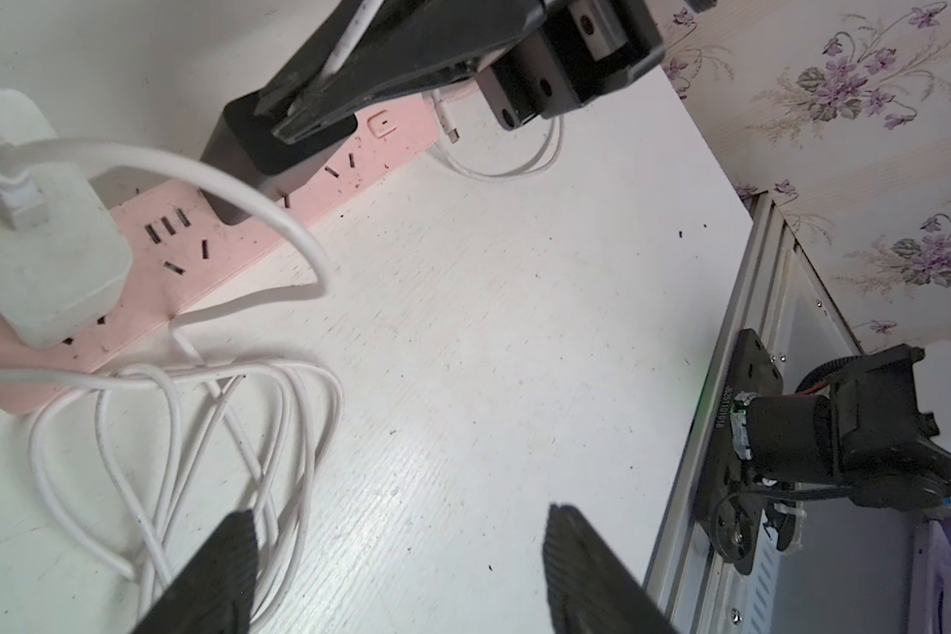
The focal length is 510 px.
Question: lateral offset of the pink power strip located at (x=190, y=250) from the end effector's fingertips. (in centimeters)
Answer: Left: 8.5 cm.

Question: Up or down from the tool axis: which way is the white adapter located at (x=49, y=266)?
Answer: Up.

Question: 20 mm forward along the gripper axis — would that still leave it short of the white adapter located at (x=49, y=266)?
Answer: Yep.

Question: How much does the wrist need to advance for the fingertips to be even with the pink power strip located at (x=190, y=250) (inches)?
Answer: 4.6 in.

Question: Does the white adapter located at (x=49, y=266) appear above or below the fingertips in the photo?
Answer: Above.

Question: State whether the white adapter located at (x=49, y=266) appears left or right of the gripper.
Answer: Left.

